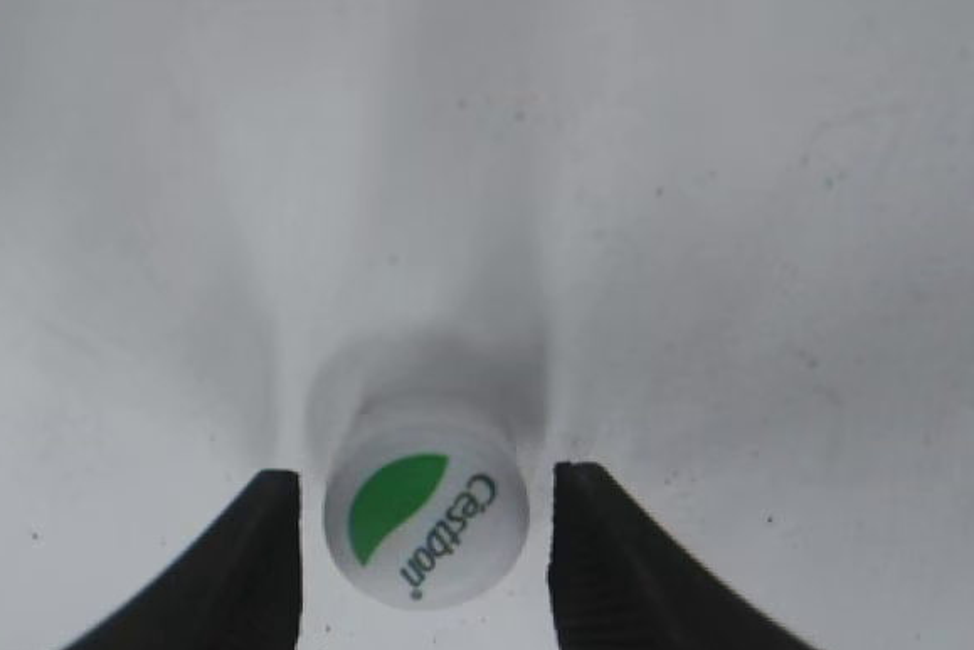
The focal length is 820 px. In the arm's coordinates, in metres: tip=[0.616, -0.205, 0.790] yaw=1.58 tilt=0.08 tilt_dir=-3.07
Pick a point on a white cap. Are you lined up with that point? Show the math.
White cap: at (426, 506)
Spot straight below the gripper: (431, 530)
Offset right in the image ≈ -0.001 m
Offset up in the image ≈ 0.006 m
Image right, in the arm's axes = (cos(yaw), sin(yaw)) = (cos(1.58), sin(1.58)) = (-0.009, 1.000)
Image up, in the arm's axes = (-sin(yaw), cos(yaw)) = (-1.000, -0.009)
Move = offset right * image right + offset up * image up = -0.001 * (-0.009, 1.000) + 0.006 * (-1.000, -0.009) = (-0.006, -0.001) m
Target = tip + move = (0.616, -0.205) + (-0.006, -0.001) = (0.610, -0.206) m
Distance to move = sqrt((-0.006)^2 + (-0.001)^2) = 0.006 m
Lined up (within 0.02 m)? 0.006 < 0.02, so yes
